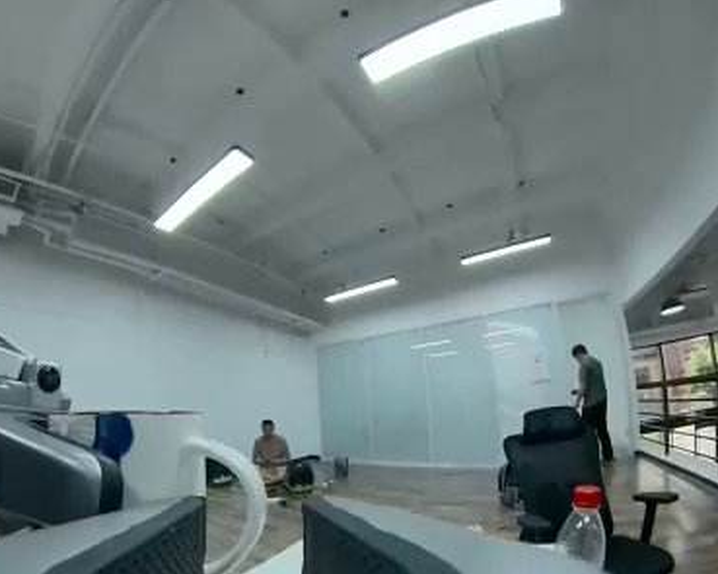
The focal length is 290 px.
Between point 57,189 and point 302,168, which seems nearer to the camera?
point 57,189

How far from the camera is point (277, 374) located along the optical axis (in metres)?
5.06

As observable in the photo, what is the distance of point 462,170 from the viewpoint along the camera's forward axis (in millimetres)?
4014

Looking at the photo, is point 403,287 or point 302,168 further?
point 403,287

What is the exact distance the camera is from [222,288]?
3938 millimetres

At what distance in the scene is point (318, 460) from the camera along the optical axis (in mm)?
5087

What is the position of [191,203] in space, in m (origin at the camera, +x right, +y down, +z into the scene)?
(-1.407, -0.807, 2.330)

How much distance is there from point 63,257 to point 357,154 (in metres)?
3.70

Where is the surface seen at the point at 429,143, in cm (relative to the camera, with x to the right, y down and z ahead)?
(86.3, -165.1, 352.6)

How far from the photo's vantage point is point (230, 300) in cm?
433.7

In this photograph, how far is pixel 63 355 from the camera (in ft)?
6.71

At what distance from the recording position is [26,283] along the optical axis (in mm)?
1880

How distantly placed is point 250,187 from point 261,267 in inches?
46.25

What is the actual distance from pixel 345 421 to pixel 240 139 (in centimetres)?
490.9

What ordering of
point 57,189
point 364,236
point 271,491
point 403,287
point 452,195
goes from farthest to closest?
1. point 403,287
2. point 364,236
3. point 452,195
4. point 271,491
5. point 57,189

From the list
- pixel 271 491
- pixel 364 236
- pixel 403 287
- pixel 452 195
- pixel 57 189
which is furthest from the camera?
pixel 403 287

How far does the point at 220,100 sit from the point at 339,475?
4.95 meters

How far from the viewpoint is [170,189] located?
3.13m

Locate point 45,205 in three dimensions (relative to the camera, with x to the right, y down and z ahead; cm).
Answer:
(-298.2, -106.1, 189.4)

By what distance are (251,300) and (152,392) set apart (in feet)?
6.97

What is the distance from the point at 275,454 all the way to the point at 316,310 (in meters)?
3.27

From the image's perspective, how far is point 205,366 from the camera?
374.7 cm

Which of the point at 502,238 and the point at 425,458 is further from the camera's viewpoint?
the point at 502,238
